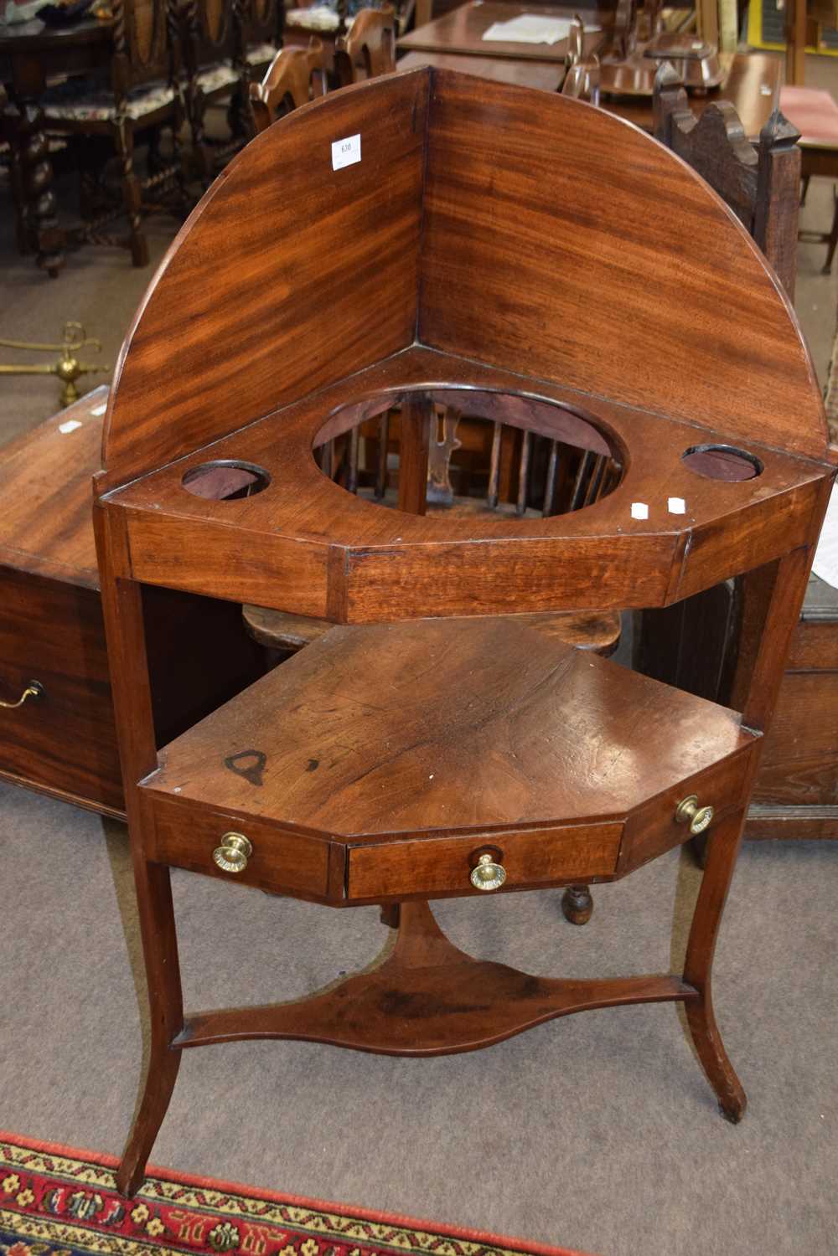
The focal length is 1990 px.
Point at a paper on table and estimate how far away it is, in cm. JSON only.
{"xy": [530, 29], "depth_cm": 441.8}
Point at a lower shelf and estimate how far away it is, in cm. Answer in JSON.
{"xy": [428, 1001], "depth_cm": 236.0}
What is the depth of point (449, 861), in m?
2.091
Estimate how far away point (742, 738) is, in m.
2.174
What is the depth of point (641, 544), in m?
1.942
